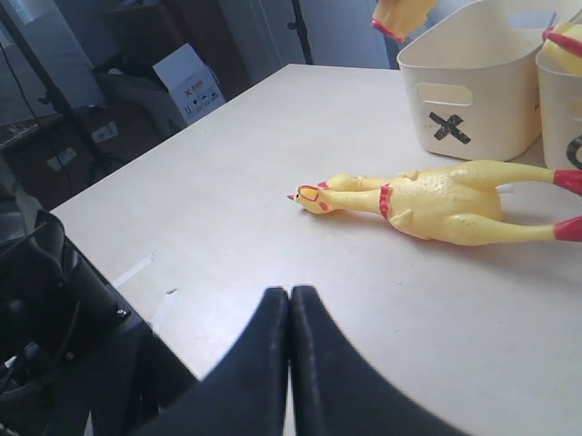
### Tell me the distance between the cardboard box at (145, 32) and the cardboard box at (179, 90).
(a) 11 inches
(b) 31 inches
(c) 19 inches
c

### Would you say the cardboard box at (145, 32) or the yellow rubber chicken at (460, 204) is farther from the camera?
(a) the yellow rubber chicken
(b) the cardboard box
b

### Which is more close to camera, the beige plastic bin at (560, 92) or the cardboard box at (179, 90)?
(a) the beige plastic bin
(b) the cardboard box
a

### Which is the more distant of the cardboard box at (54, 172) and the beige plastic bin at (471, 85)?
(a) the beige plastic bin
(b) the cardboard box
b

